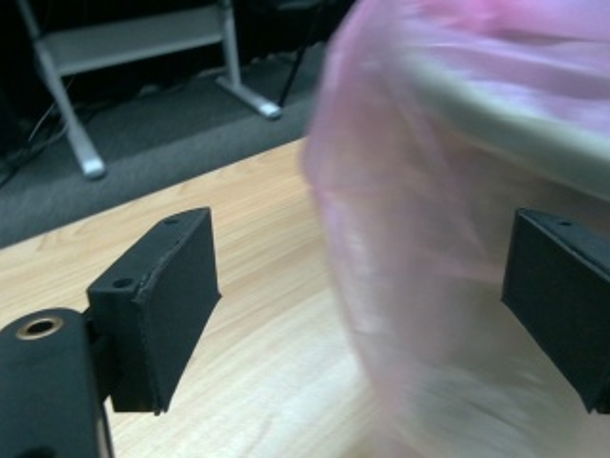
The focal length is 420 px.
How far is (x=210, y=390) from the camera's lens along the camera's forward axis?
0.824 feet

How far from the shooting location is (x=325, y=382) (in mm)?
253

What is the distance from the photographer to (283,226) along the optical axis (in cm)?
36.2

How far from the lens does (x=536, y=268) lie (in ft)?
0.299

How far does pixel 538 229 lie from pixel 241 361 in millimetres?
215

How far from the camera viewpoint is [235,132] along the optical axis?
69.41 inches

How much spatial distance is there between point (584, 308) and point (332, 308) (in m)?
0.225

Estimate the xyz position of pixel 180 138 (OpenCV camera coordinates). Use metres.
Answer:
(-0.508, -0.371, 1.725)

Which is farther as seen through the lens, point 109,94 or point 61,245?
point 109,94

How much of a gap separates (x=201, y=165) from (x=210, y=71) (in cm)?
80.4

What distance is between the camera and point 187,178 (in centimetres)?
152.7

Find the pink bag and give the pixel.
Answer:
(456,237)

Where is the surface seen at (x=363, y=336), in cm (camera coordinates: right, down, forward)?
(3.8, 6.9, 26.4)

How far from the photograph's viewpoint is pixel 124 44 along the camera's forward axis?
1689 mm

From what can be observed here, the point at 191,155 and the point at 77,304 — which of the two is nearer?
the point at 77,304

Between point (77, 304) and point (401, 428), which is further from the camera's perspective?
point (77, 304)

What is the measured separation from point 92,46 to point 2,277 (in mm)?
1607

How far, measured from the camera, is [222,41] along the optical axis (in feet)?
6.272
